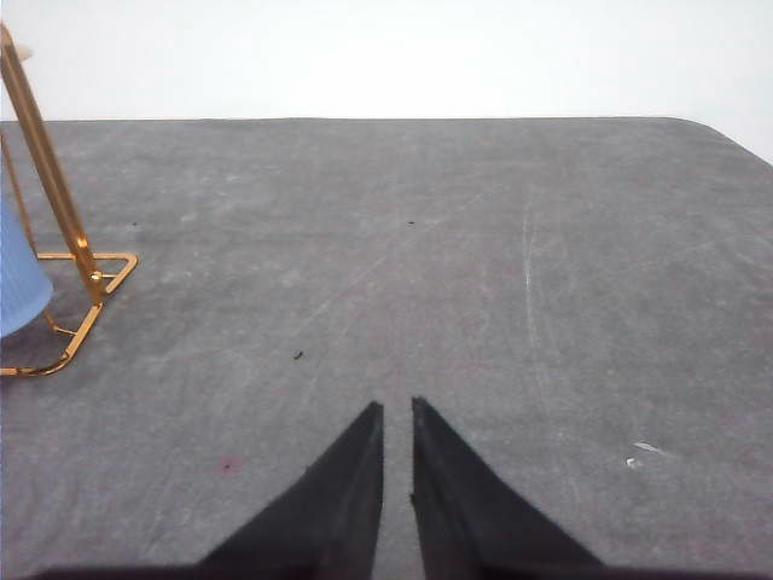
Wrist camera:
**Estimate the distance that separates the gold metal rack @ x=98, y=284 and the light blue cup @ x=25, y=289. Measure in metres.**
Between the gold metal rack @ x=98, y=284 and the light blue cup @ x=25, y=289, the distance is 0.070 m.

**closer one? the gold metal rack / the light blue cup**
Of the two, the gold metal rack and the light blue cup, the one nearest the camera is the light blue cup.

